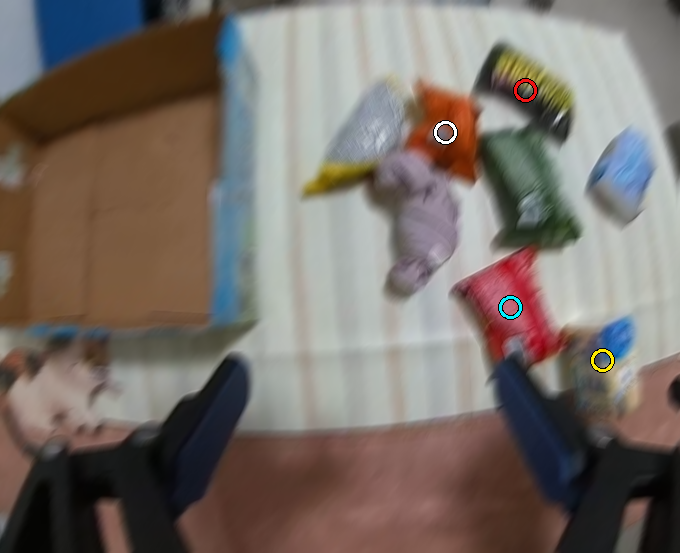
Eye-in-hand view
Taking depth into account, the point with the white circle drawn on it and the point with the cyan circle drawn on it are 16.3 centimetres apart.
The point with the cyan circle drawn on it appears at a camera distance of 28.6 centimetres.
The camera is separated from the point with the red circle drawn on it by 30.2 centimetres.
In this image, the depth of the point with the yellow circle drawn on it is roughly 24.7 centimetres.
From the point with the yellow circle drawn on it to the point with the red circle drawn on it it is 27.4 centimetres.
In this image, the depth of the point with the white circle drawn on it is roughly 29.0 centimetres.
